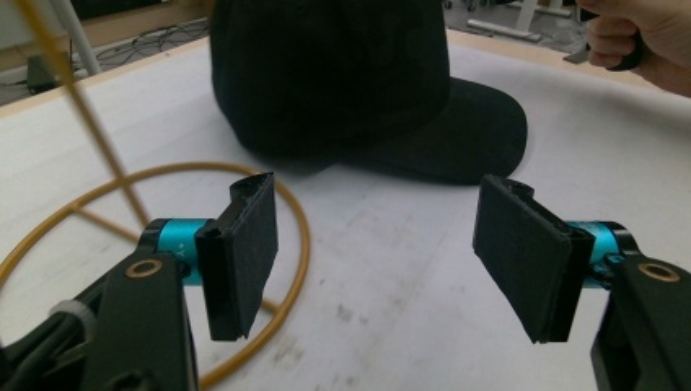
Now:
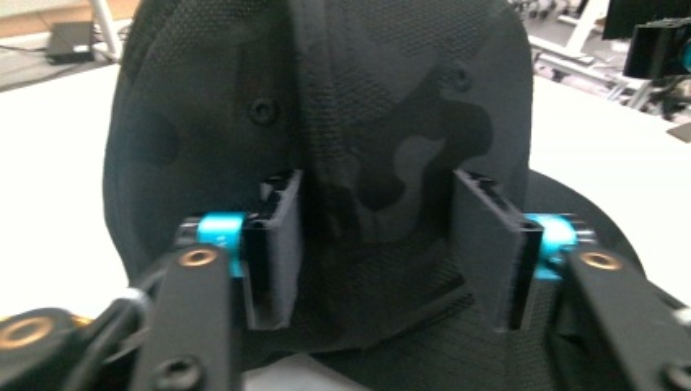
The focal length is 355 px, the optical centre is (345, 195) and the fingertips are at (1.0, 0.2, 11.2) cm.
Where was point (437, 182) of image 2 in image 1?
[392, 55]
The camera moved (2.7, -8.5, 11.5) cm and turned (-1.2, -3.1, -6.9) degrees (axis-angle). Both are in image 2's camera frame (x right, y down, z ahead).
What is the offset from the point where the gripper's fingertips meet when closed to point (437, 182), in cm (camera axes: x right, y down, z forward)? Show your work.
Match in image 1: (392, 55)
Lens distortion: small
Without the rotation = (392, 55) rotated by (1.2, 3.1, 6.9) degrees = (429, 53)
Parallax in y = 53 − 182 = -129 px
Pixels from centre = 53 − 195 = -142 px
Depth = (focal length × move down − pixels from centre × move ahead) / parallax = (355 × (-8.5) − (-142) × 11.5) / (-129) = (-3017.5 − (-1633)) / (-129) = -1384.5 / (-129) = 10.7 cm
Right of the camera = (x − centre x) × depth / focal length = (437 − 345) × 10.7 / 355 = 2.8 cm
Down from the camera = (y − centre y) × depth / focal length = (182 − 195) × 10.7 / 355 = -0.4 cm
From the fingertips = (right, down, depth) − fingertips = (2.8, -0.4, 10.7) − (1.0, 0.2, 11.2) = (1.8, -0.6, -0.5) cm
Between the fingers? yes
